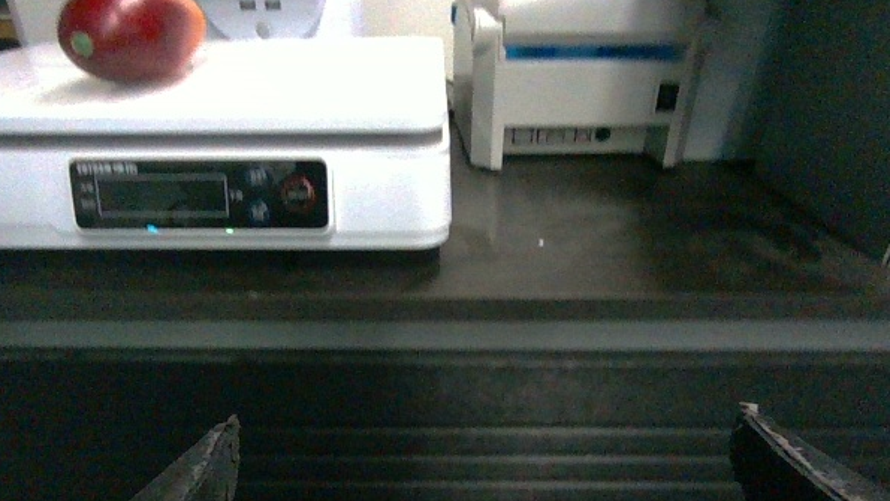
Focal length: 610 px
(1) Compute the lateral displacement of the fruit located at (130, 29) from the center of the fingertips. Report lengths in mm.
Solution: Left 170 mm
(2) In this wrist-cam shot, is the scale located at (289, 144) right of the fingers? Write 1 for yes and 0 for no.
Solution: 0
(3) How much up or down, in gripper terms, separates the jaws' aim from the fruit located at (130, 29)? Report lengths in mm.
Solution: Up 36 mm
